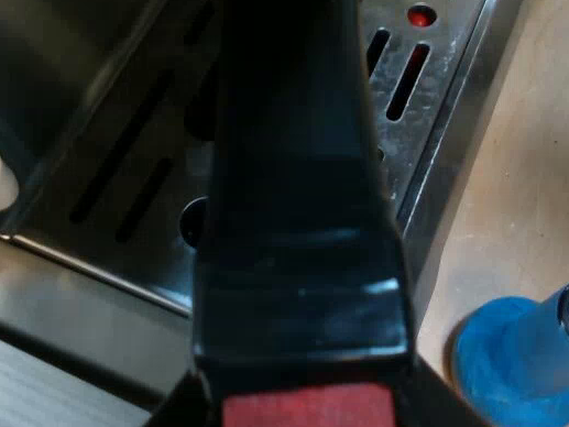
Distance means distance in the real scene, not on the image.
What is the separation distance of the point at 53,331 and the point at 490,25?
19.0 centimetres

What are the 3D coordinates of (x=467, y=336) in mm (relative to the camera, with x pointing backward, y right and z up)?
(-247, 68, -45)

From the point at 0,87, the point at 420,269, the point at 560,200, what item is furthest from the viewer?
the point at 560,200

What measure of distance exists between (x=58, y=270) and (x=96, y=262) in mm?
12

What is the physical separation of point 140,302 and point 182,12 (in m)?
0.113

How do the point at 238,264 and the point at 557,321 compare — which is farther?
the point at 557,321

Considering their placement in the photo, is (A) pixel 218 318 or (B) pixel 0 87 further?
(B) pixel 0 87

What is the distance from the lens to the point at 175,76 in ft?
0.781

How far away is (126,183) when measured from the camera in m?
0.219

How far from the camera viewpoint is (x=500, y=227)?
0.280m

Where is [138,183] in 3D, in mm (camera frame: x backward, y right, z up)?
(-219, -48, 10)

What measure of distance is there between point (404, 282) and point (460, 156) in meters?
0.166

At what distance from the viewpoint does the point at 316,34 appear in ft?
0.313

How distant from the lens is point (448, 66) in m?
0.245

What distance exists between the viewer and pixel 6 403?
0.192 meters

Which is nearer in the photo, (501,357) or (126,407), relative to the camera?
(126,407)

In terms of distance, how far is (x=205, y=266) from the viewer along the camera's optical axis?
0.077m

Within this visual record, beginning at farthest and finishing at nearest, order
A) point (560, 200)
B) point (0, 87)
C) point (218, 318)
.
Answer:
point (560, 200) > point (0, 87) > point (218, 318)

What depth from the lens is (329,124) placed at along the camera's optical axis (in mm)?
89

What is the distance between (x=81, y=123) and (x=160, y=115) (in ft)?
0.086

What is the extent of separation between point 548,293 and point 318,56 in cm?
20.9

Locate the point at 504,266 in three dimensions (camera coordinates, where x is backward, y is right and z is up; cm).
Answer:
(-27.2, 8.9, -2.2)

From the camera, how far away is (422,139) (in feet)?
0.759
